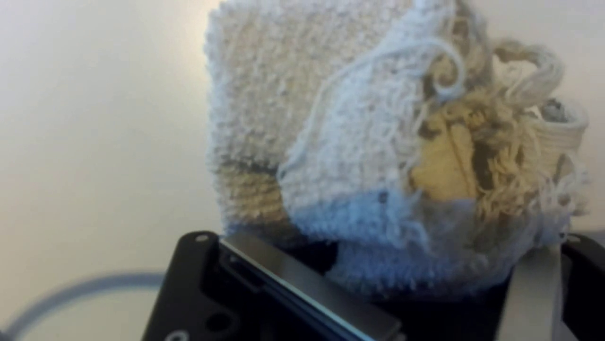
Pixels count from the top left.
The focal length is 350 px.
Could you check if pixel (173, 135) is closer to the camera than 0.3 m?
Yes

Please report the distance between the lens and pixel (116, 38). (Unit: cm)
Approx. 14.4 cm

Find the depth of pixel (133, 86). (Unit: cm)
Approx. 14.4 cm

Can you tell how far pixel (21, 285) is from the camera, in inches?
Approx. 5.7 in

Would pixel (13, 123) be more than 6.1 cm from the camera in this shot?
Yes

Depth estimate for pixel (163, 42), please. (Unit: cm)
Approx. 14.4 cm

